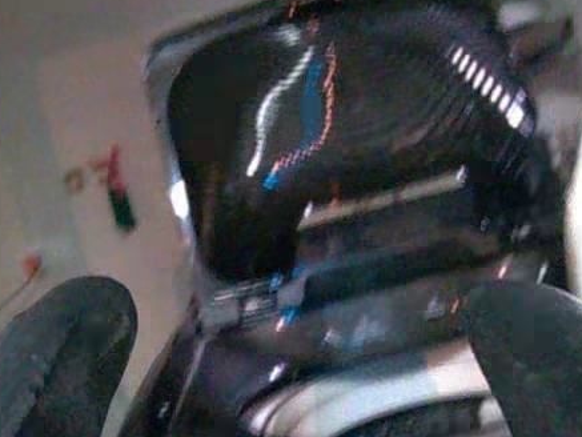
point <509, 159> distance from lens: 694 millimeters
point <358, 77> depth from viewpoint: 699 millimeters
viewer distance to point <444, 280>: 722 millimeters
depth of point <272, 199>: 680 millimeters
